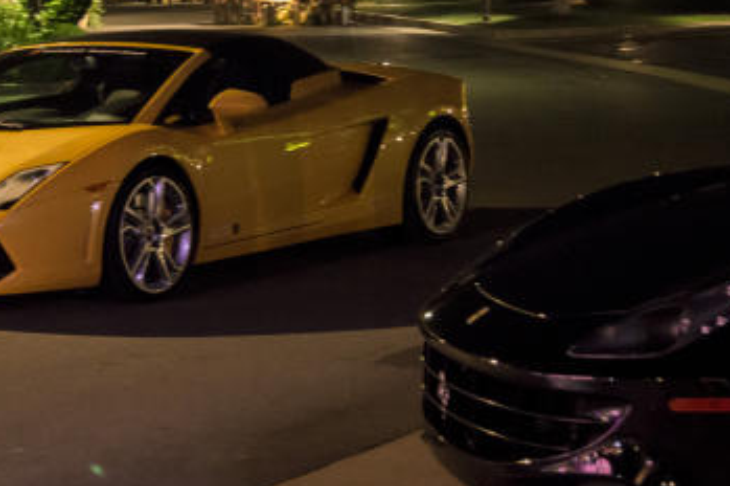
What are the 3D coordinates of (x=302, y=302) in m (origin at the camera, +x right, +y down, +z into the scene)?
(-0.32, 0.30, 9.12)

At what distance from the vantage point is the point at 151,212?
903 centimetres

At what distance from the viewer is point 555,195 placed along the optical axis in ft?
42.2

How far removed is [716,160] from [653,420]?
35.6ft

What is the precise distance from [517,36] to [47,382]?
96.1ft

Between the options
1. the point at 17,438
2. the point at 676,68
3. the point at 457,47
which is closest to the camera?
the point at 17,438

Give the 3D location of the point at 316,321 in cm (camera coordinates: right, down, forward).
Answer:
(-23, 38, 869)

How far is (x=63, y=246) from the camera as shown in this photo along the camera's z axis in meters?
8.63

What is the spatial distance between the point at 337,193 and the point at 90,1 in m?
29.0

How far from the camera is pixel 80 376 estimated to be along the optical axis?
7.59 metres

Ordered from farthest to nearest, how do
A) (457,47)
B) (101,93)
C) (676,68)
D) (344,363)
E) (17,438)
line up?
(457,47), (676,68), (101,93), (344,363), (17,438)

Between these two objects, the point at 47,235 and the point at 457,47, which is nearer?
the point at 47,235

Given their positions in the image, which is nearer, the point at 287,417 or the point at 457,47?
the point at 287,417

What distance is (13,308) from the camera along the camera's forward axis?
8.91m

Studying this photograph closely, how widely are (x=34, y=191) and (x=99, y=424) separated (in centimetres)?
199

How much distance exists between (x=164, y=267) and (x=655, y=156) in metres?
7.28

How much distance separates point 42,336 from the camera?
834cm

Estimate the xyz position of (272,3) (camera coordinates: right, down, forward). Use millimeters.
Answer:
(-2152, -5609, 42126)

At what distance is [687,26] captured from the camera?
124 ft

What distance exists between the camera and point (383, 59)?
93.5 ft

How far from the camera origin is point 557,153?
612 inches

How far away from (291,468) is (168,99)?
11.8 feet
